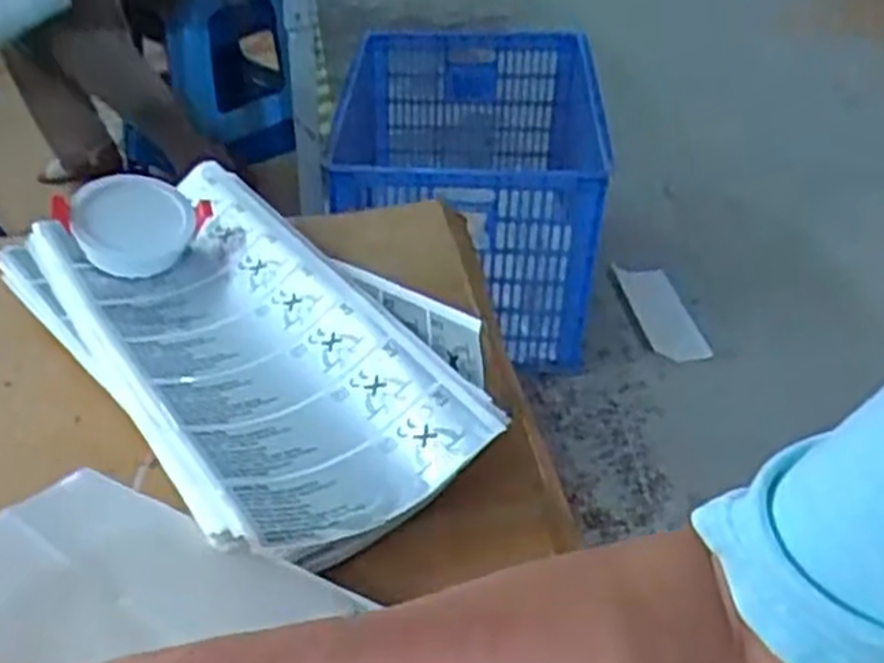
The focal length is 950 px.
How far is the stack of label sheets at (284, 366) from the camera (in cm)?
50.9
